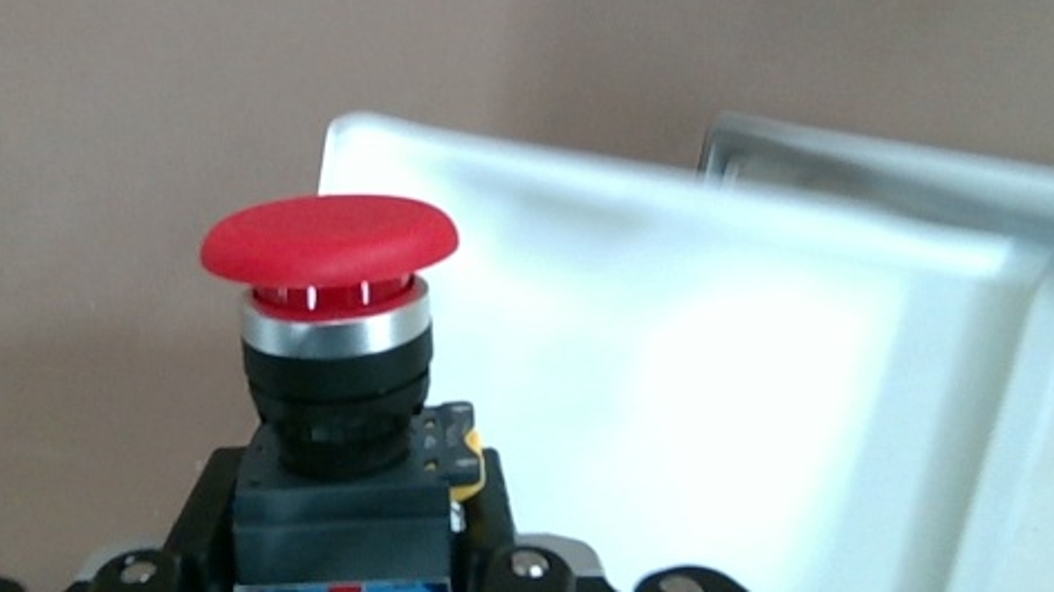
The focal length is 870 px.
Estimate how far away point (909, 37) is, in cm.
37.9
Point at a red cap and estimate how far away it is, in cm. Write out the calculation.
Location: (319, 256)
Edges: (202, 257), (440, 257)
Span in pixels = 440 - 202 = 238 px
Physical span: about 3.6 cm
Depth = focal length * physical span / span in pixels = 870 * 3.6 / 238 = 13.2 cm
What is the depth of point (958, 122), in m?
0.384
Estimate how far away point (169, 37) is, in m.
0.391
